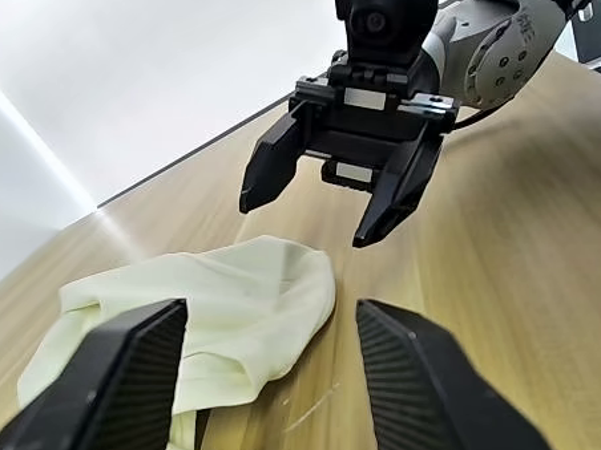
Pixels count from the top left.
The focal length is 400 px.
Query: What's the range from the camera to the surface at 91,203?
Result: 956 mm.
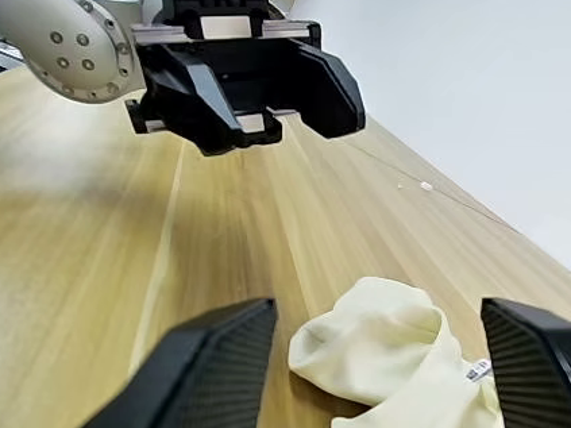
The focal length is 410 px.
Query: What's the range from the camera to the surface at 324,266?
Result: 350 mm.
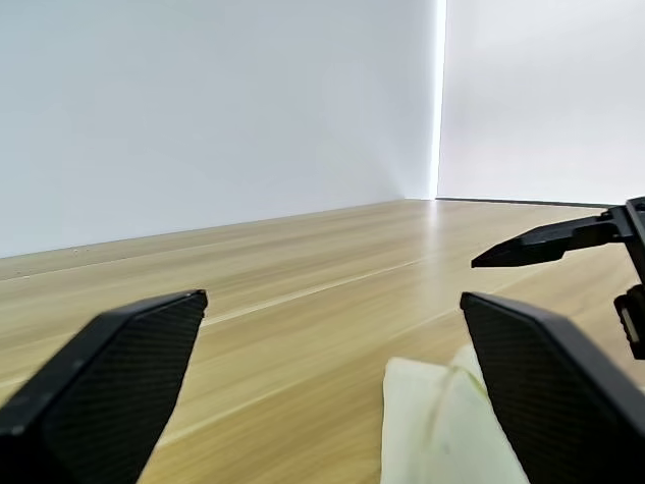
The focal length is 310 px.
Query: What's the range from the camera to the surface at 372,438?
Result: 140 mm.
